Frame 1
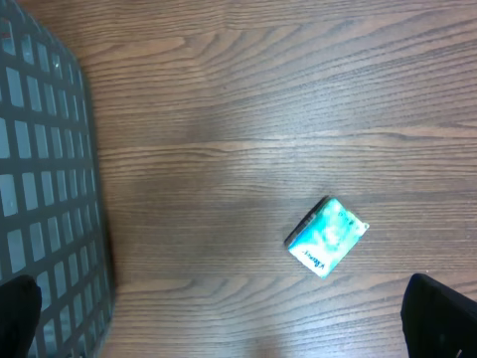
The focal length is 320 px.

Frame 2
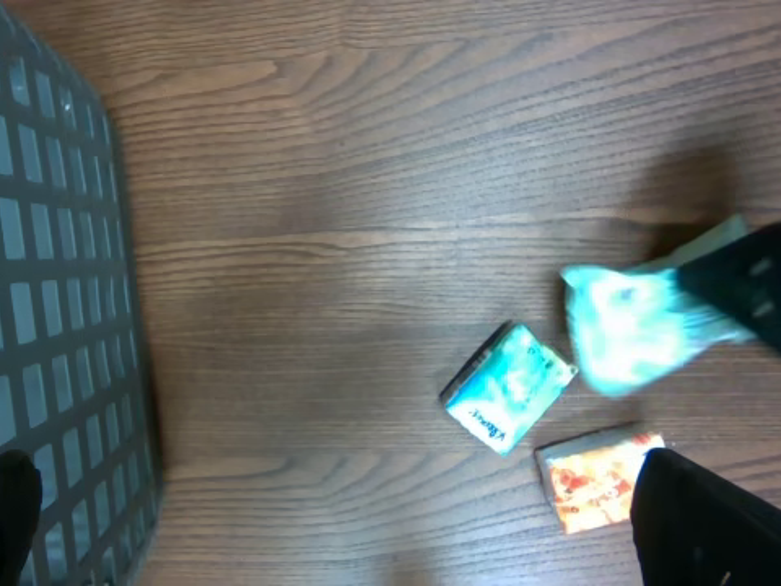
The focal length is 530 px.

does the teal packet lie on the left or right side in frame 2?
Right
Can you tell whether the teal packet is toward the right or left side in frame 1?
Right
